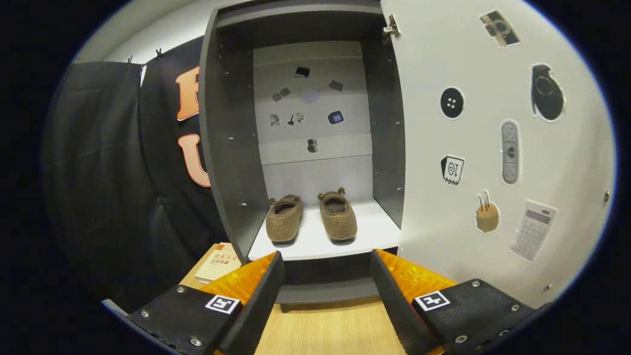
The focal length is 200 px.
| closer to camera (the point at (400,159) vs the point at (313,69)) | The point at (400,159). |
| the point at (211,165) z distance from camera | 29.5 cm. |
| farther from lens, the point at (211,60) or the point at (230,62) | The point at (230,62). |
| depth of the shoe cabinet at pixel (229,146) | 36.0 cm. |
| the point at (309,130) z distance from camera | 56.4 cm. |
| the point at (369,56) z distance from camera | 43.6 cm. |
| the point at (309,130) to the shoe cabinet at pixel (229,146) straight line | 27.0 cm. |
